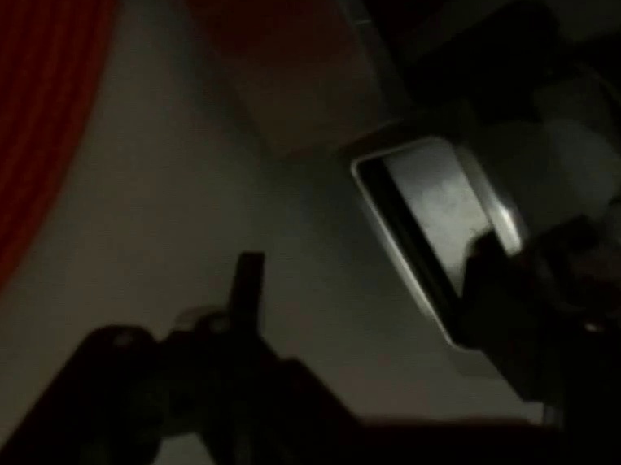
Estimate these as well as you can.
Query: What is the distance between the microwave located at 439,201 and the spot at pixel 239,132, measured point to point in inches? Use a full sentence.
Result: Measured in 3D, the distance from the microwave located at 439,201 to the spot at pixel 239,132 is 2.5 in.
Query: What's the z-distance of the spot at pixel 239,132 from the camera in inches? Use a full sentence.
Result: The camera is separated from the spot at pixel 239,132 by 7.0 in.
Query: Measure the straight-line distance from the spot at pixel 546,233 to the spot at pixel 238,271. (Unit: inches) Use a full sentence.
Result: The Euclidean distance from the spot at pixel 546,233 to the spot at pixel 238,271 measures 2.9 in.
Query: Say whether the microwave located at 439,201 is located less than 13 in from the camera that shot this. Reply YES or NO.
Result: YES.
